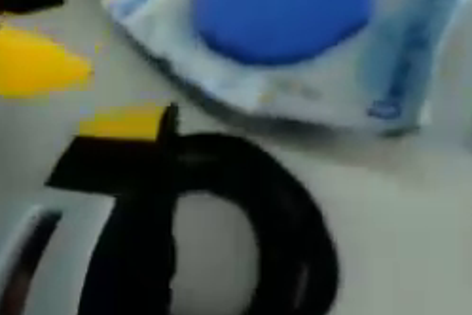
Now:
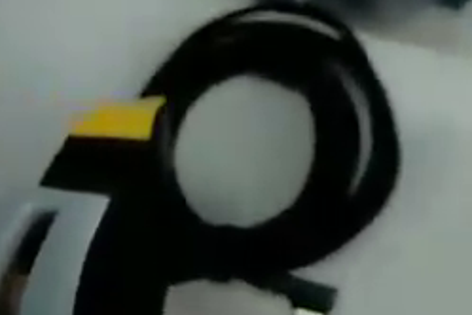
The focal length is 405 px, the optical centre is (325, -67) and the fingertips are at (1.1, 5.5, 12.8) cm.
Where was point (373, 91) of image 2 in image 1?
[311, 228]
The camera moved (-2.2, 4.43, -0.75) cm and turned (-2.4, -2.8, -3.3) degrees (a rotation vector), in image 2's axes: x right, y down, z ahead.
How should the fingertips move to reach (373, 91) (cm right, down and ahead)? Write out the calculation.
Same point in image 1: (311, 228)
Lens distortion: too large to triangulate
Depth by eye ≈ 13.2 cm
Right of the camera ≈ 1.7 cm
Down from the camera ≈ 5.5 cm
Offset = (right, down, depth) − fingertips = (1.7, 5.5, 13.2) − (1.1, 5.5, 12.8) = (0.6, 0.0, 0.4) cm
If I closed now, would that point be between the fingertips? yes
